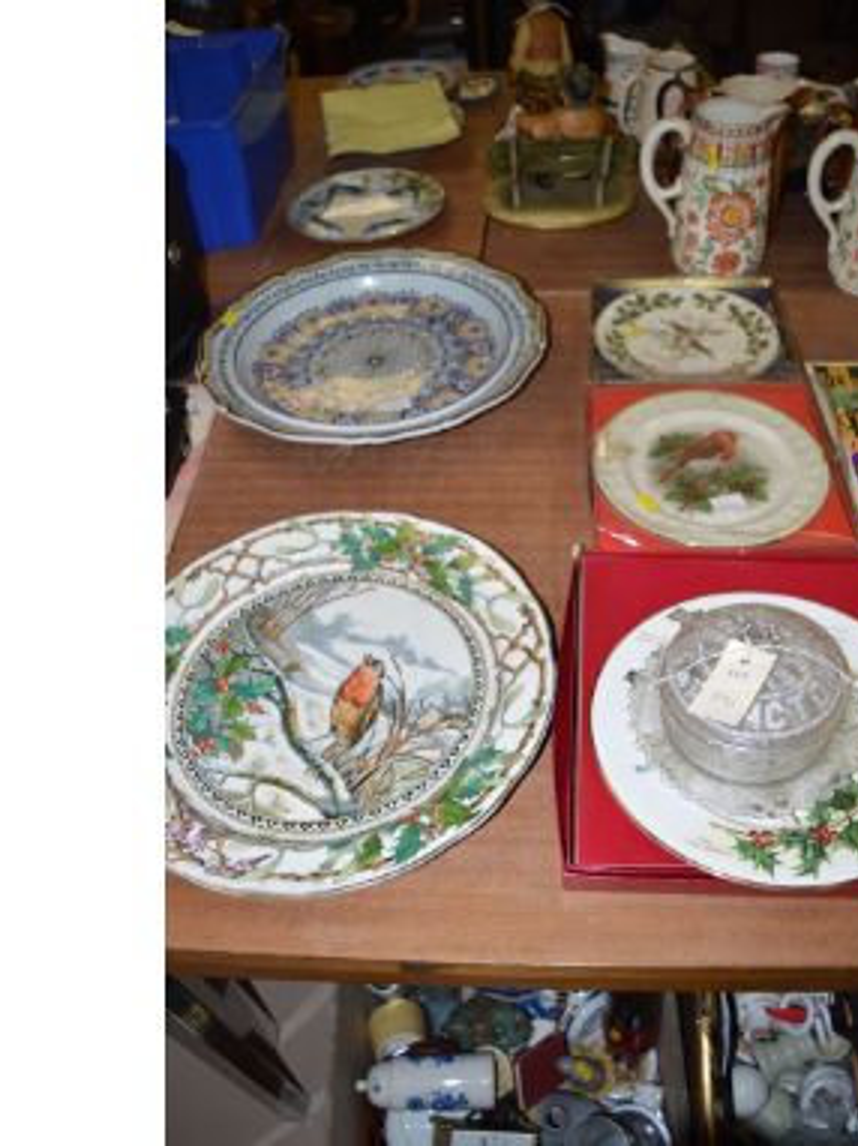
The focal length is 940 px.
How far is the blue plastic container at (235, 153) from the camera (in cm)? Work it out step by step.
Opposite edges: (221, 32), (235, 248)
Real size ≈ 25.5 cm
Apparent size = √((235 - 221)² + (248 - 32)²) = 216 px
Distance from the camera = focal length × real size / apparent size = 940 × 25.5 / 216 = 111.0 cm
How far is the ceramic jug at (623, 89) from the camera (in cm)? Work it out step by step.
Opposite edges: (642, 41), (625, 132)
Real size ≈ 11.9 cm
Apparent size = √((642 - 625)² + (132 - 41)²) = 93 px
Distance from the camera = focal length × real size / apparent size = 940 × 11.9 / 93 = 120.3 cm
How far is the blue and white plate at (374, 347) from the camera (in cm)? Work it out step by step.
Opposite edges: (199, 369), (547, 327)
Real size ≈ 32.9 cm
Apparent size = √((547 - 199)² + (369 - 327)²) = 351 px
Distance from the camera = focal length × real size / apparent size = 940 × 32.9 / 351 = 88.1 cm
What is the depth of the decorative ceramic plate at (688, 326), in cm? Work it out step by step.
Opposite edges: (591, 331), (782, 331)
Real size ≈ 18.1 cm
Apparent size = 782 - 591 = 191 px
Distance from the camera = focal length × real size / apparent size = 940 × 18.1 / 191 = 89.1 cm
